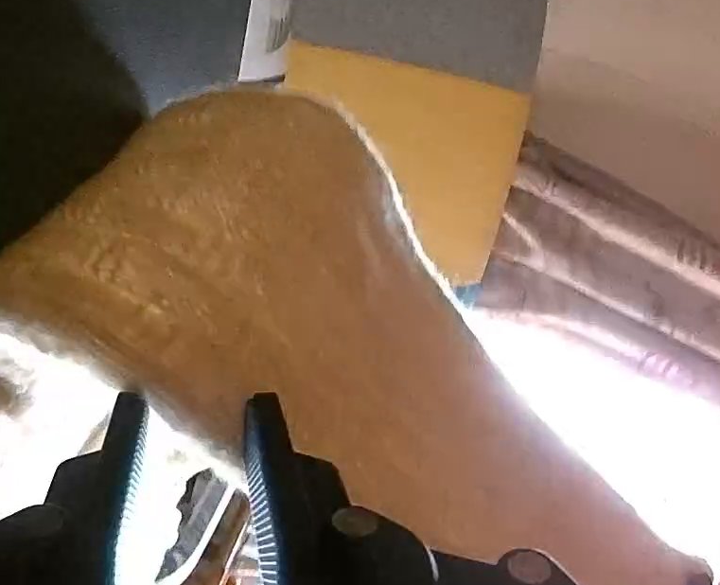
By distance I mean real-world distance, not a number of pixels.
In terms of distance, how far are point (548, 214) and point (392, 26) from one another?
1.761 ft

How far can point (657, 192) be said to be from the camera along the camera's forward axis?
1.263 m

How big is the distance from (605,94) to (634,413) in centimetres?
83.4

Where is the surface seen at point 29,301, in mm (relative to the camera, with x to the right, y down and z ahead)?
(-82, 3, 129)

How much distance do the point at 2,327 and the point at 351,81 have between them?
0.882 m

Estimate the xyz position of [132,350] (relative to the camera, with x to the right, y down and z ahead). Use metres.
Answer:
(-0.053, 0.014, 0.128)

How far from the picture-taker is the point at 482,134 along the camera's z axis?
3.349ft

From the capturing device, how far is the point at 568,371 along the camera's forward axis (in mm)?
1392

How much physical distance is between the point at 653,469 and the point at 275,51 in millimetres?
1598

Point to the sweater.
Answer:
[211,244]

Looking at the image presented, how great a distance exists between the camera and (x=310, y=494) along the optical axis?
3.73 inches

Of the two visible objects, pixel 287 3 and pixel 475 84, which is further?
pixel 475 84

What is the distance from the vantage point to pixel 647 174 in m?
1.251

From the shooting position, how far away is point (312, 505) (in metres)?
0.092

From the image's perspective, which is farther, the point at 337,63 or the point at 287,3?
the point at 337,63

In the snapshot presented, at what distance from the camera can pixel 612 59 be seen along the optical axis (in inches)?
45.74

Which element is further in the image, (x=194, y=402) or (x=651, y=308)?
(x=651, y=308)

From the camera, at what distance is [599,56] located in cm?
116.1
